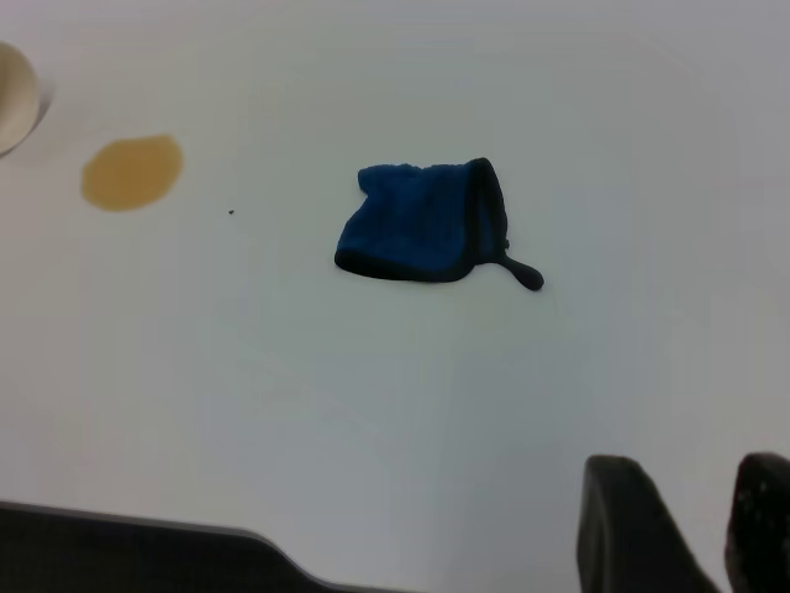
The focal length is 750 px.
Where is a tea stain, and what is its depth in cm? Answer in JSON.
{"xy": [130, 173], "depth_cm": 61.5}
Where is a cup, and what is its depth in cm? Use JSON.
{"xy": [17, 74], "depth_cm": 63.6}
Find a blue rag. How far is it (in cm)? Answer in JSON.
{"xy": [428, 222], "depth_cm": 58.0}
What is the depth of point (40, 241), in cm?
57.9
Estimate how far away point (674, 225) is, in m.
0.583
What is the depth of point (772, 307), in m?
0.544
